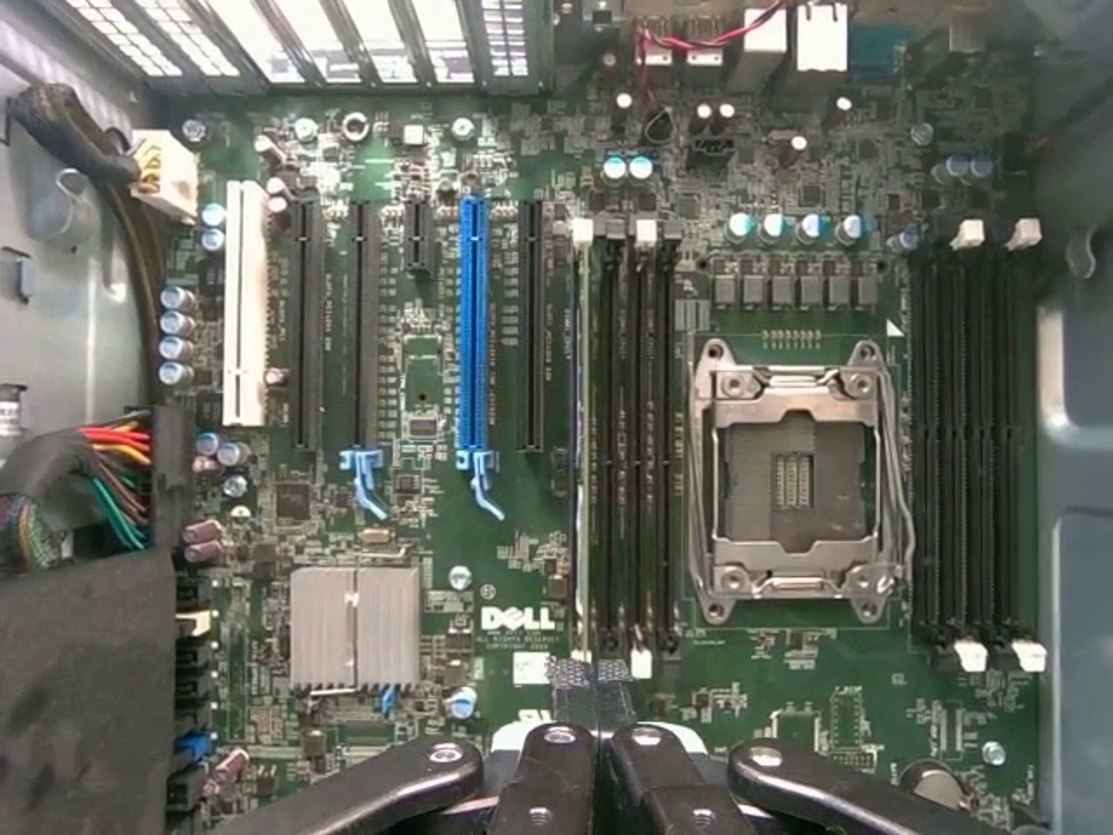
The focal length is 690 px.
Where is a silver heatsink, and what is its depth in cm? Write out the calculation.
Pixel: (353, 623)
Edges: (291, 627), (418, 627)
Size in the image = 418 - 291 = 127 px
Actual size ≈ 4.4 cm
Distance = focal length * actual size / size in the image = 690 * 4.4 / 127 = 23.9 cm
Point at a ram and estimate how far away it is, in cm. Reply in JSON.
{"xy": [579, 434], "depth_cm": 24.9}
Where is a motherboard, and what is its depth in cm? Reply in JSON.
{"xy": [435, 374], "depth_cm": 25.4}
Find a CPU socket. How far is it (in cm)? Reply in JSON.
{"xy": [797, 472], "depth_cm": 25.1}
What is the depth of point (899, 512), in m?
0.25
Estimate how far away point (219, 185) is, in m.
0.26
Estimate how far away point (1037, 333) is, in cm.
25.4
